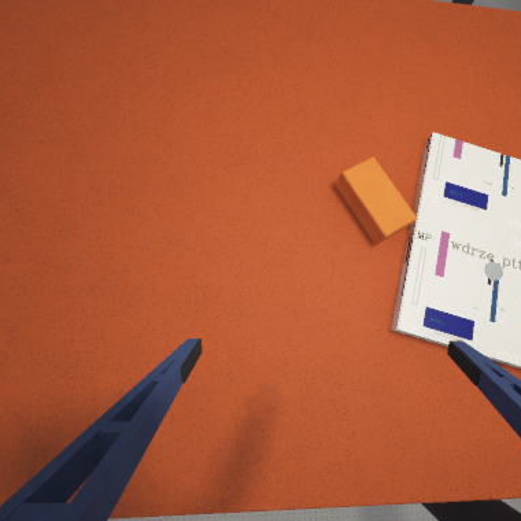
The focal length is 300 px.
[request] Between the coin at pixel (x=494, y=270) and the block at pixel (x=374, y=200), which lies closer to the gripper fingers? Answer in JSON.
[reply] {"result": "block"}
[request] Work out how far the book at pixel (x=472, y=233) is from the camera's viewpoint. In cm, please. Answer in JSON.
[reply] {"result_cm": 33.0}
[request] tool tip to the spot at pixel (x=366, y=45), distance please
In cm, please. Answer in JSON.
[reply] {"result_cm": 44.3}
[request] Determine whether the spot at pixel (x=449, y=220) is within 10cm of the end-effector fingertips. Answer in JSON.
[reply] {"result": false}
